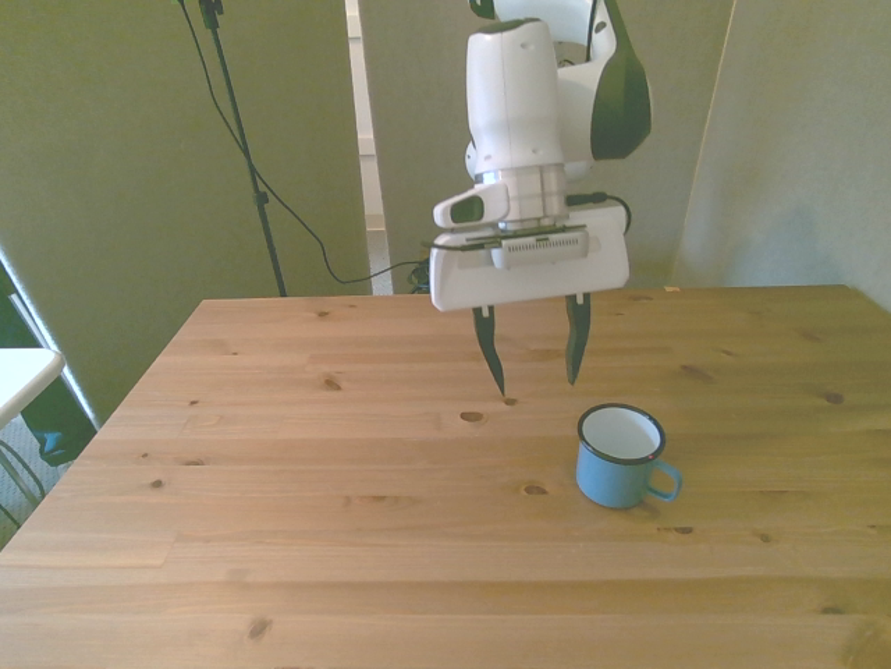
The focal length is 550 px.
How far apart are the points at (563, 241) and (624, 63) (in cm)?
18.1
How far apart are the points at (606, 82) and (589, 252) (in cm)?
16.3
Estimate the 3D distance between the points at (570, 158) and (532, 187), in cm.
11.4
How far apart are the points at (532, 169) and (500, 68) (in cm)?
8.8
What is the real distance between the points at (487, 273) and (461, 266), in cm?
2.7
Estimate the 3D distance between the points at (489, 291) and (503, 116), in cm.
16.1
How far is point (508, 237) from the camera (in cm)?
52.9
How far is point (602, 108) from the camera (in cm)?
53.1
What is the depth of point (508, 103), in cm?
47.7
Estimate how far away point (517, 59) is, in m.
0.469
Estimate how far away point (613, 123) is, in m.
0.533
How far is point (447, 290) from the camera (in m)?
0.535
